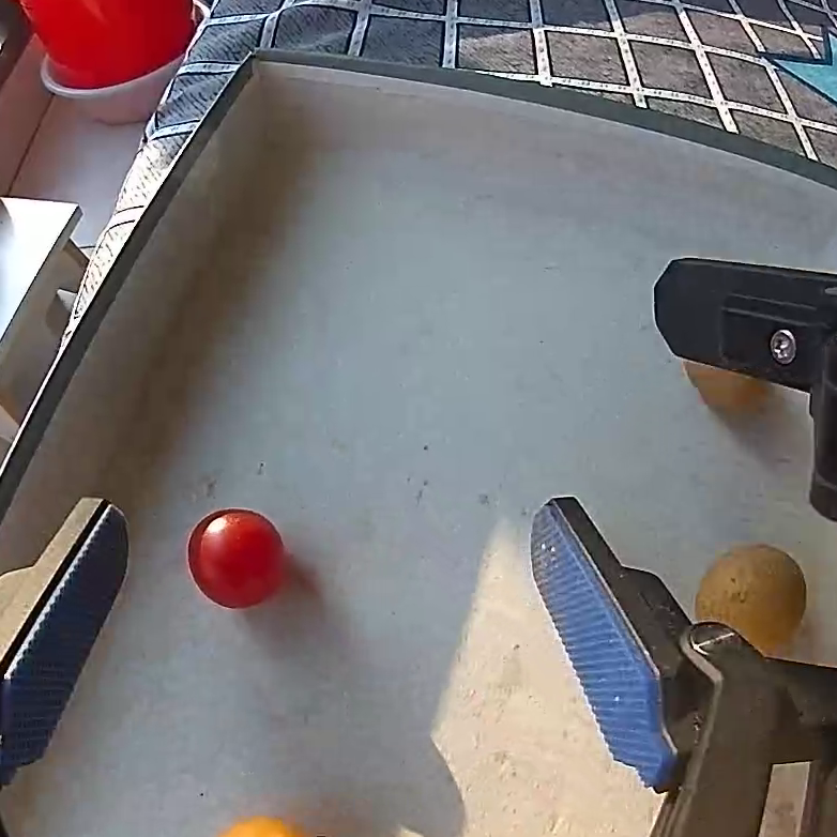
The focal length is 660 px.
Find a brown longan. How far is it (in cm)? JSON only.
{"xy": [750, 596], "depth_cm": 10.9}
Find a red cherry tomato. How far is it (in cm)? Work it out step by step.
Location: (237, 559)
Opposite edges: (186, 559), (288, 559)
Size in the image = 288 - 186 = 102 px
Actual size ≈ 2.2 cm
Depth = focal length × actual size / size in the image = 660 × 2.2 / 102 = 14.2 cm
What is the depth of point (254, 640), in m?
0.135
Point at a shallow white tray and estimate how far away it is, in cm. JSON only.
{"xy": [429, 243], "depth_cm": 19.4}
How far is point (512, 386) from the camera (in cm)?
16.6
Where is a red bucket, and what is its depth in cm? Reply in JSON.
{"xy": [108, 8], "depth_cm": 93.7}
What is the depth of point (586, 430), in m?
0.157
